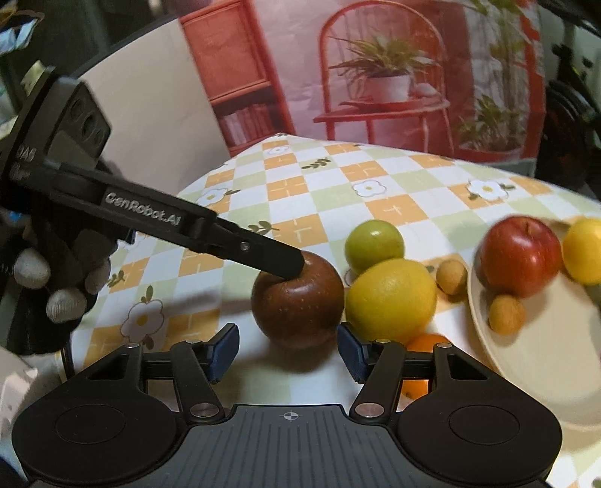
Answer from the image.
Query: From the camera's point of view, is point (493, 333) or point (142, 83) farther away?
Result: point (142, 83)
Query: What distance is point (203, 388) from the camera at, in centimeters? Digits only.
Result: 6.7
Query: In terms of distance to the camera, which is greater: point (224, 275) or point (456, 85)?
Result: point (456, 85)
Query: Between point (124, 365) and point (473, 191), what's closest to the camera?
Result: point (124, 365)
